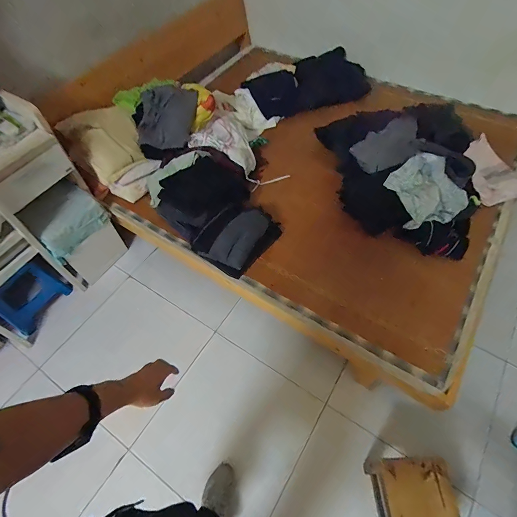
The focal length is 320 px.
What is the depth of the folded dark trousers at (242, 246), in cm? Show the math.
Edge pixels: (263, 209), (210, 263)
Physical span ≈ 33.3 cm
Span in the image = √((263 - 210)² + (263 - 209)²) = 76 px
Depth = focal length × physical span / span in the image = 320 × 33.3 / 76 = 140.2 cm
